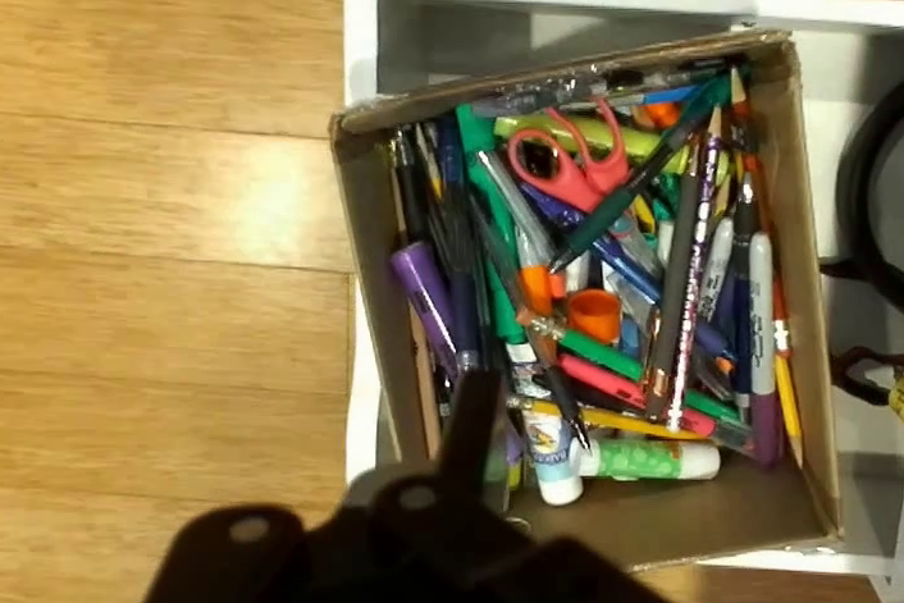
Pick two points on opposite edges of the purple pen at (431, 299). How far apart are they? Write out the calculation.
Actual size ≈ 5.6 cm
Opposite edges: (406, 248), (457, 351)
Size in the image = √((457 - 406)² + (351 - 248)²) = 115 px
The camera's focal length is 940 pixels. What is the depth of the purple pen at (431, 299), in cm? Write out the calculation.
Distance from the camera = focal length · actual size / size in the image = 940 · 5.6 / 115 = 45.8 cm
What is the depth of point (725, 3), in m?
0.476
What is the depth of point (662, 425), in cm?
48.0
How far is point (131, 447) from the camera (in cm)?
107.8
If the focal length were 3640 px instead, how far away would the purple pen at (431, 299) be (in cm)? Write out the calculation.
Distance from the camera = focal length · actual size / size in the image = 3640 · 5.6 / 115 = 177.3 cm
